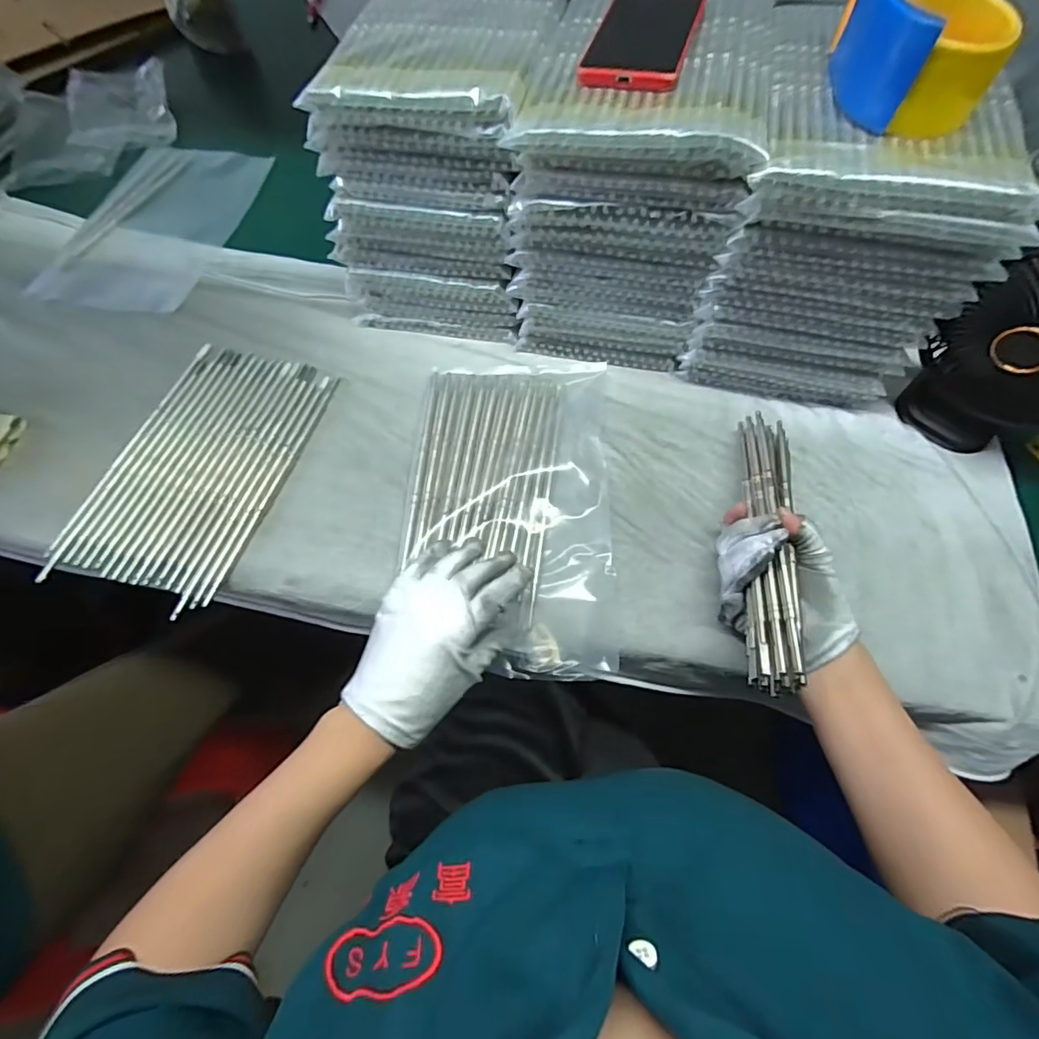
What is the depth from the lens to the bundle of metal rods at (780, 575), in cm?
41.2
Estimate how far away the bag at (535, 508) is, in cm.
47.4
